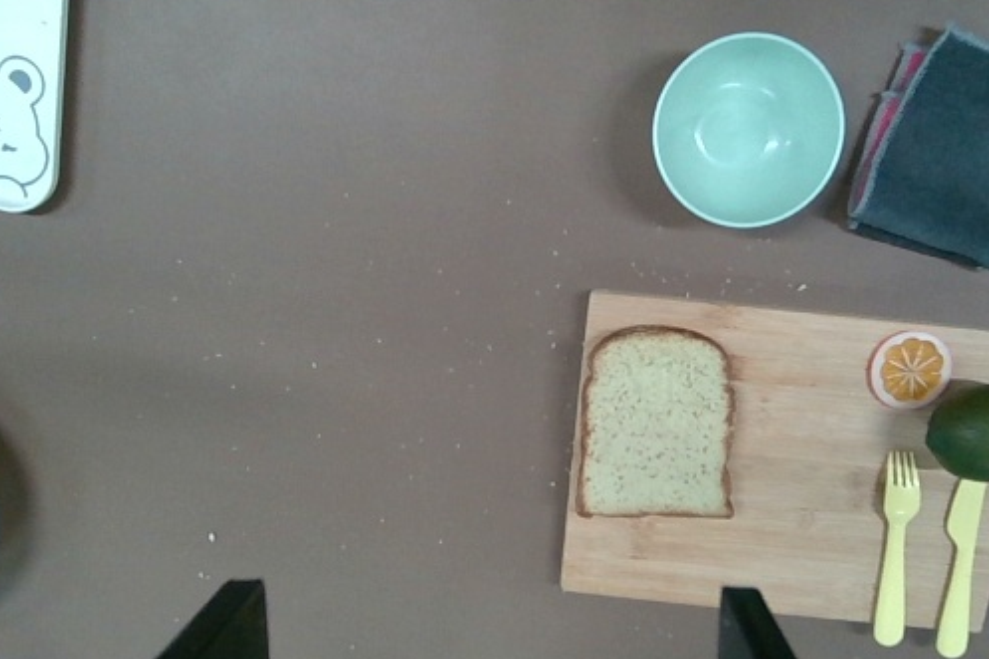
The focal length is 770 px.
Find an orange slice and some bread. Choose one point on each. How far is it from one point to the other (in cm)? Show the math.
Orange slice: at (910, 369), depth ≈ 54.4 cm
Bread: at (657, 399), depth ≈ 54.6 cm
Gap across the image ≈ 18.1 cm
Depth gap = 54.6 − 54.4 = 0.2 cm
Distance = √(gap across the image² + depth gap²) = √(18.1² + 0.2²) = 18.1 cm
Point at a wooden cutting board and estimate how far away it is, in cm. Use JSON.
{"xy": [812, 439], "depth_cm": 56.2}
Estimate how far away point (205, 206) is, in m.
0.564
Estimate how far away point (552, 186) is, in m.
0.547
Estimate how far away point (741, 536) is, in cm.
58.2
